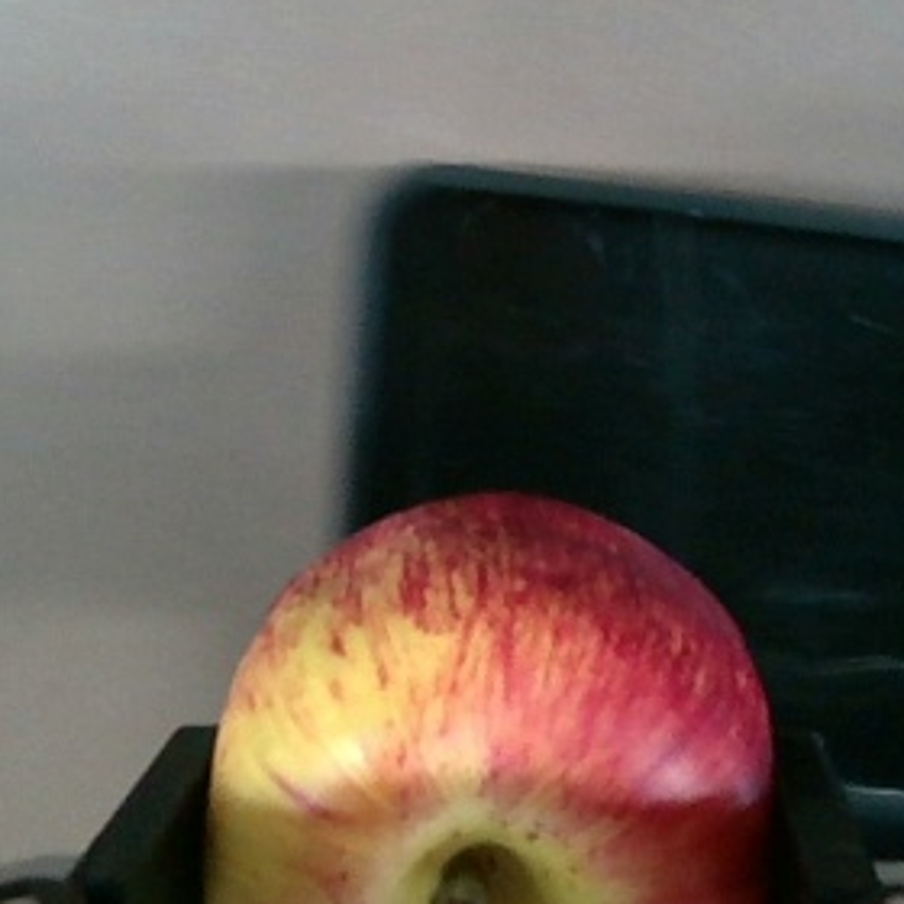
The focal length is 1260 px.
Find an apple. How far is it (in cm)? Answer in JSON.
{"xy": [492, 805], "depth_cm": 13.1}
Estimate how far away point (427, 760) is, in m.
0.130
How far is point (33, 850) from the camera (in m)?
0.367
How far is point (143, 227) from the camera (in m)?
0.321
